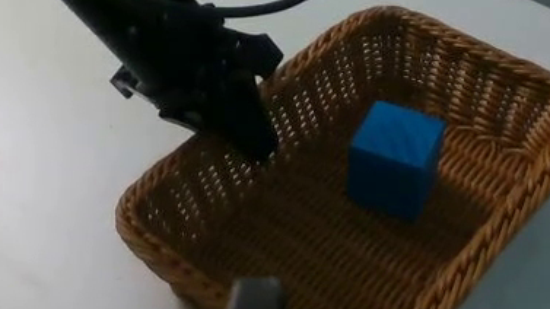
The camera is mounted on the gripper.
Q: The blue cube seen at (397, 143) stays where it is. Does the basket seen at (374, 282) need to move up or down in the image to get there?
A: Up
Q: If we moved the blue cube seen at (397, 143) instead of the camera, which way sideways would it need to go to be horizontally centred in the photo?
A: Left
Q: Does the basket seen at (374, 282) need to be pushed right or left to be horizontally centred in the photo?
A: Left
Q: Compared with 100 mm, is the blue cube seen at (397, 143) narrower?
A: Yes
